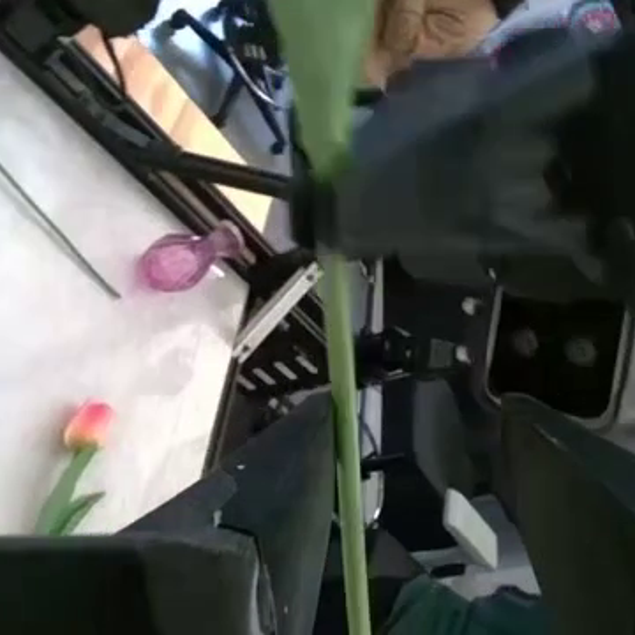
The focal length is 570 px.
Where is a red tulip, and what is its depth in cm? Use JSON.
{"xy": [87, 429], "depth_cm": 46.6}
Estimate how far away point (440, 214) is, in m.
0.108
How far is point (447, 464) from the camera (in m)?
1.968
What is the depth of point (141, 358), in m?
0.570
